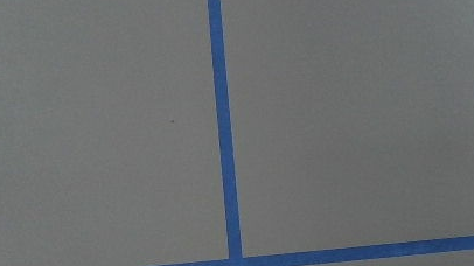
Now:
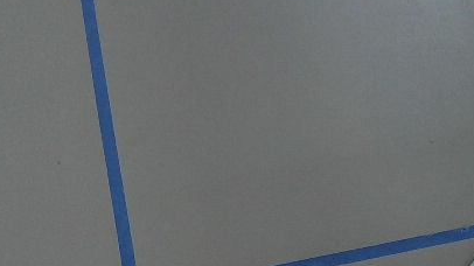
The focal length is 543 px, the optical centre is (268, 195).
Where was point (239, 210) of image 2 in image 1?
[348, 185]
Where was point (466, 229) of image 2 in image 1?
out of view
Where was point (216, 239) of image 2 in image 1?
[322, 212]
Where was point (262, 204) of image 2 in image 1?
[371, 181]
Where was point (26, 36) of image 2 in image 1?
out of view
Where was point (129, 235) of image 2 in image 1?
[235, 199]
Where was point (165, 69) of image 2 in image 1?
[283, 33]
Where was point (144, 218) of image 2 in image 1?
[251, 184]
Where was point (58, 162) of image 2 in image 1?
[172, 120]
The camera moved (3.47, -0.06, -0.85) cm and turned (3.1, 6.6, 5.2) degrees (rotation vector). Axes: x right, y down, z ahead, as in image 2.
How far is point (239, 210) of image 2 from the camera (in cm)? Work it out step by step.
Match in image 1: (348, 185)
Lens distortion: small
With the camera's turn undone = (348, 185) rotated by (-3.1, -6.6, -5.2) degrees = (285, 210)
Disparity in x = 285 - 239 = 46 px
Pixels from centre = 285 - 268 = 17 px
Depth = (focal length · move right - pixels from centre · move ahead) / disparity = (543 · 3.47 - 17 · (-0.85)) / 46 = (1884.21 - (-14.45)) / 46 = 1898.66 / 46 = 41.3 cm
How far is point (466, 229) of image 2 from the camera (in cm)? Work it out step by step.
Match in image 1: out of view, so can't triangulate
Depth by eye ≈ 43.9 cm
